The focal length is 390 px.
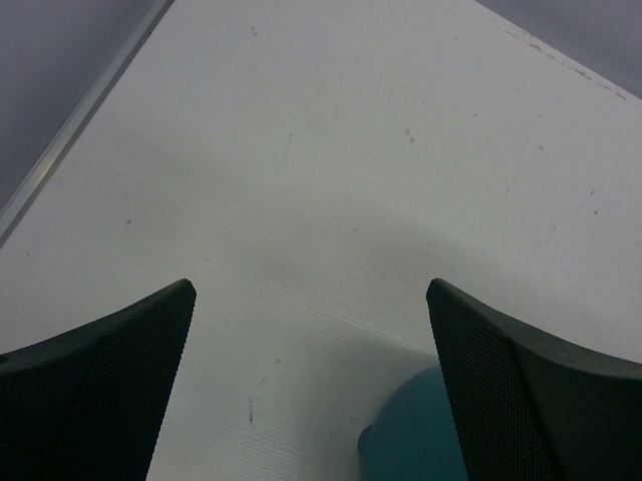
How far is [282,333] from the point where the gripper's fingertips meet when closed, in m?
0.239

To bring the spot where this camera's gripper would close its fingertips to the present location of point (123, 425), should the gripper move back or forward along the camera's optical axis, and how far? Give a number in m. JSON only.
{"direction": "back", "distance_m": 0.048}

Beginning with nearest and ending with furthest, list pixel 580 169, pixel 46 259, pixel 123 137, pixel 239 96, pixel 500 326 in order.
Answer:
pixel 500 326 < pixel 46 259 < pixel 123 137 < pixel 239 96 < pixel 580 169

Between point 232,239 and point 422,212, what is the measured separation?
8.26 inches

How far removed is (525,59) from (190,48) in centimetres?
42.9

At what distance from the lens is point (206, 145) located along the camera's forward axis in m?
0.398

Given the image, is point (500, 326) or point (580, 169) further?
point (580, 169)

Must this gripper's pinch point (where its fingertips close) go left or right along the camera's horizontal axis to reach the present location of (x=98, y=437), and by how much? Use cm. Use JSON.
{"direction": "left", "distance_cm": 4.5}

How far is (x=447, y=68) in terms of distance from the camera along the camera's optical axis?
0.489 metres

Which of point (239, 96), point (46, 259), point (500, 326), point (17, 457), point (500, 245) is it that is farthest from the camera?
point (500, 245)

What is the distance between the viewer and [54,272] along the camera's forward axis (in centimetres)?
34.3

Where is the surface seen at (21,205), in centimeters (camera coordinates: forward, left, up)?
(35.1, 27.8, 3.4)

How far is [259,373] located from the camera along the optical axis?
0.364 meters

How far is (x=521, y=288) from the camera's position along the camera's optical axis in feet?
1.466

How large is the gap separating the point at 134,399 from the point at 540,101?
57.4 centimetres

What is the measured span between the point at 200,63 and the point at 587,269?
510 mm

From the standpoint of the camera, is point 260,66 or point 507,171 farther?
point 507,171

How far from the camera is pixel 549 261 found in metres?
0.464

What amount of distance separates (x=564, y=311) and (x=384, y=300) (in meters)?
0.224

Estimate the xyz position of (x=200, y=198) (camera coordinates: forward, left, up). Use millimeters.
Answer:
(385, 126, 44)

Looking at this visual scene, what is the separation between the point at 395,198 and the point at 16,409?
0.397 metres

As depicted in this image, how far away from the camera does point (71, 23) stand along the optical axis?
363 millimetres

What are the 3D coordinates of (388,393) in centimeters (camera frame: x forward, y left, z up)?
(38.7, -6.1, -14.9)

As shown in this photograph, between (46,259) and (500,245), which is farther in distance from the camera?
(500,245)

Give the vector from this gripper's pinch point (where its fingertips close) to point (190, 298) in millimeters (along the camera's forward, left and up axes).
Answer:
(2, 45, 3)

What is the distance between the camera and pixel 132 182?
1.227ft

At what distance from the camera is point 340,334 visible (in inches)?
15.32
